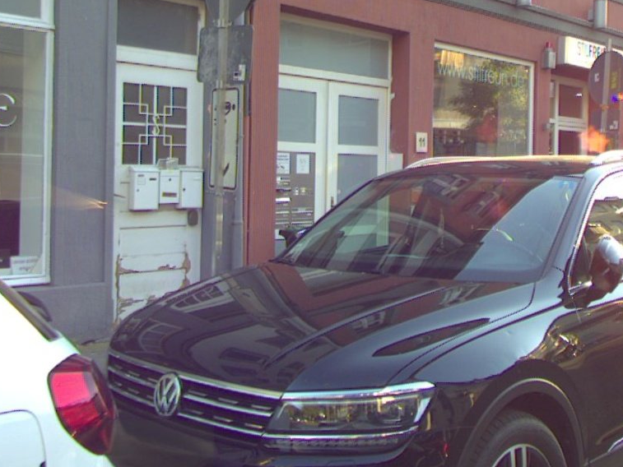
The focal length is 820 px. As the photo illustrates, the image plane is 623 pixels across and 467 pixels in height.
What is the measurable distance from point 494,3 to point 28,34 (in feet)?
21.1

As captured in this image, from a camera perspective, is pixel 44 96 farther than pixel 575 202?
Yes

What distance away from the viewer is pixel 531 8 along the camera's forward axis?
1148 centimetres

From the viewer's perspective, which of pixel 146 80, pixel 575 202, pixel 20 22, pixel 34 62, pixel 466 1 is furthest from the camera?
pixel 466 1

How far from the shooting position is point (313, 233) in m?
4.35

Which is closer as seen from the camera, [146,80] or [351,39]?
[146,80]

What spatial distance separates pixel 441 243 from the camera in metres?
4.21

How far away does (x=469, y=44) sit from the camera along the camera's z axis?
10633 mm

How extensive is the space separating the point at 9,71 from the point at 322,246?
186 inches

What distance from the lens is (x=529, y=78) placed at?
11962mm

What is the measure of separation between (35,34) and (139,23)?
2.17 meters

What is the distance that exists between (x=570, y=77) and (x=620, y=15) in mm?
1280

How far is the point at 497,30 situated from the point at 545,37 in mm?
1310

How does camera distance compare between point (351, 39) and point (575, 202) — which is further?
point (351, 39)

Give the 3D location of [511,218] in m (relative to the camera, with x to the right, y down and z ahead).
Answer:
(1.36, -0.11, 5.65)

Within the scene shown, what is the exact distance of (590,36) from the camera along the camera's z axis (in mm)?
12583

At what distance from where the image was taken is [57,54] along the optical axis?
21.2 feet

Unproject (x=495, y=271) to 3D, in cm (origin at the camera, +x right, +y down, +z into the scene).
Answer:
(104, 20, 472)

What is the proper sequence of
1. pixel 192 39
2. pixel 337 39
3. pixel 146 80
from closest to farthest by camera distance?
1. pixel 146 80
2. pixel 192 39
3. pixel 337 39

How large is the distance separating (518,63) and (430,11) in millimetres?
2765

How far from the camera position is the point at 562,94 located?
1464 centimetres

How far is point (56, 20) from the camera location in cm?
646

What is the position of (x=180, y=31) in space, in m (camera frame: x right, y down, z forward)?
(-1.33, -1.97, 8.11)
